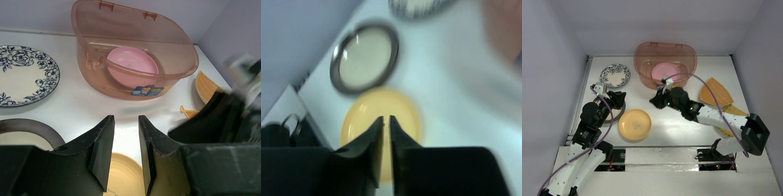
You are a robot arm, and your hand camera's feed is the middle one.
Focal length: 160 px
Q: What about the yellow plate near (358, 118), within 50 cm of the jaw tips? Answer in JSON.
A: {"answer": true}
